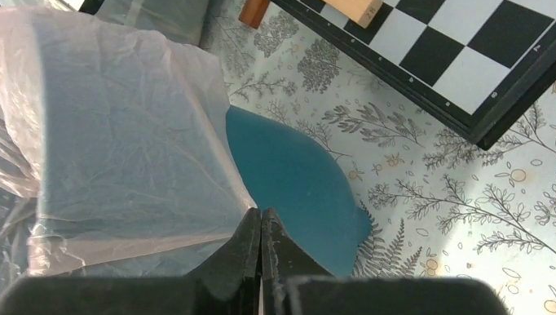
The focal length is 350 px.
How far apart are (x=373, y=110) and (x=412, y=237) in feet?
0.402

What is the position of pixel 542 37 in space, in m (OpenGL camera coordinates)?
(0.166, 0.075, -0.229)

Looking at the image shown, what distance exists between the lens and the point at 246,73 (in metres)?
0.475

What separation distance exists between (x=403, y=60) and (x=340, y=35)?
72mm

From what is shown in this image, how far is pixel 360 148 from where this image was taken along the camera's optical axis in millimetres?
347

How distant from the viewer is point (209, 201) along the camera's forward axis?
0.521ft

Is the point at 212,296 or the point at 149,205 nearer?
the point at 212,296

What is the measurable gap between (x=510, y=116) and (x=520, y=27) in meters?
0.060

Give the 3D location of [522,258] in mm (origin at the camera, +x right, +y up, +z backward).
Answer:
(173, -71, -251)

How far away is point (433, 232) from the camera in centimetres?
29.2

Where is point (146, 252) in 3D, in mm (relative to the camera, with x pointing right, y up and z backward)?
(-55, -39, -143)

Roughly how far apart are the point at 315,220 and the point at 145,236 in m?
0.142

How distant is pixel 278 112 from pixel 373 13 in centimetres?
16.0

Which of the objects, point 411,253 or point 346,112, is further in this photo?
point 346,112

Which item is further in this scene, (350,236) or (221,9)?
(221,9)

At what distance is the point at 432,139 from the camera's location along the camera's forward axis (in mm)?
302

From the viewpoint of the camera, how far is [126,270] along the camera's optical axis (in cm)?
13.8

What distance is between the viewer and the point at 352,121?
1.169ft

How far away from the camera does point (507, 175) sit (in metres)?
0.263

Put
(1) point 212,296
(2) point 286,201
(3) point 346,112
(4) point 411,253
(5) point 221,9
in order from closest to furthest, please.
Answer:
1. (1) point 212,296
2. (2) point 286,201
3. (4) point 411,253
4. (3) point 346,112
5. (5) point 221,9

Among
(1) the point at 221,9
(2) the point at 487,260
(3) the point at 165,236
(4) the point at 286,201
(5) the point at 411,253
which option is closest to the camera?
(3) the point at 165,236

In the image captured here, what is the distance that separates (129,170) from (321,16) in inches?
10.56

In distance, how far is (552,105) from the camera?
25.1cm
